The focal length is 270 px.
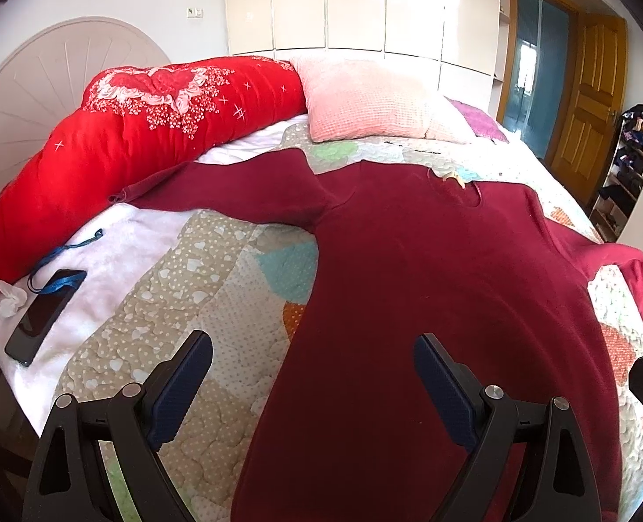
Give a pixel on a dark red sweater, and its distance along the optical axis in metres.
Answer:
(426, 313), 0.206 metres

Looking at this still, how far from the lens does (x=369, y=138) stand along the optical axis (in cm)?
54.1

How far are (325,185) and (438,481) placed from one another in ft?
1.14

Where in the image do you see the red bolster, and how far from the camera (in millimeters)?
(140, 124), 322 millimeters

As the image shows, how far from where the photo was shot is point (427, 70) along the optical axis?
151.0cm

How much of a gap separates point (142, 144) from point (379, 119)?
17.54 inches

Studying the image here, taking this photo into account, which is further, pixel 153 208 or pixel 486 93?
pixel 486 93

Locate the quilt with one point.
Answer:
(210, 295)

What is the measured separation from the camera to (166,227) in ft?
1.05

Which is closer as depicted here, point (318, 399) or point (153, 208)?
point (318, 399)

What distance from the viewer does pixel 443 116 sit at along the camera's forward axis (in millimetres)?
511

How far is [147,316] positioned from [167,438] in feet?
0.62

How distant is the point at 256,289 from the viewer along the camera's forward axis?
0.24m

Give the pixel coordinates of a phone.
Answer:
[46,311]

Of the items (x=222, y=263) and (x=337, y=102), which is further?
(x=337, y=102)

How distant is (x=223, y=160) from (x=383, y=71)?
0.42m

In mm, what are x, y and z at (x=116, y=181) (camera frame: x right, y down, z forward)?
(-316, -126, 317)

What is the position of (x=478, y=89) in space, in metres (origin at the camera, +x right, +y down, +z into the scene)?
(1.203, -1.300, 1.489)

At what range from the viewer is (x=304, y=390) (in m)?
0.16

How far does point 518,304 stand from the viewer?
0.21 metres

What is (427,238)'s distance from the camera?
278 millimetres
